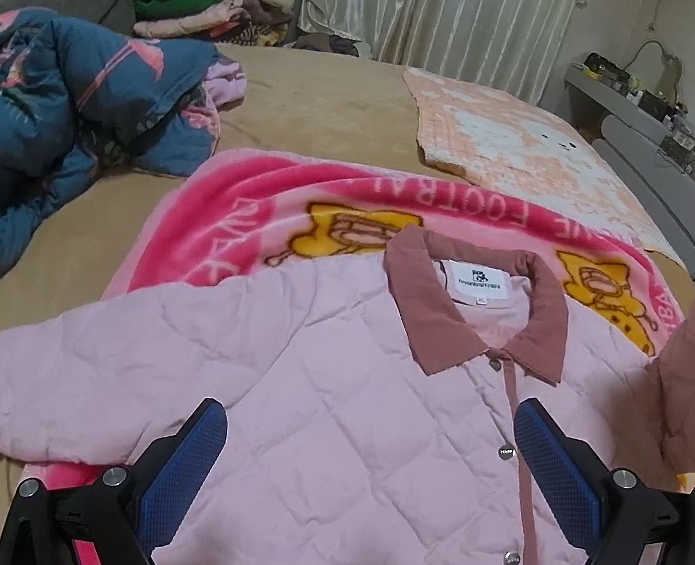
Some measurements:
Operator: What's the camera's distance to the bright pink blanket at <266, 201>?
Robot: I'd estimate 46.8 cm.
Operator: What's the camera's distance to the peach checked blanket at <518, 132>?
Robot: I'd estimate 94.2 cm.
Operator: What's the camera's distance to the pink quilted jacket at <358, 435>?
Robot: I'd estimate 26.4 cm.
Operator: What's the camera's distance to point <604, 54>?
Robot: I'd estimate 176.1 cm.
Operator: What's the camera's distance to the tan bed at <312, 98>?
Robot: I'd estimate 85.4 cm.
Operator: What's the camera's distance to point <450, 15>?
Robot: I'd estimate 182.4 cm.
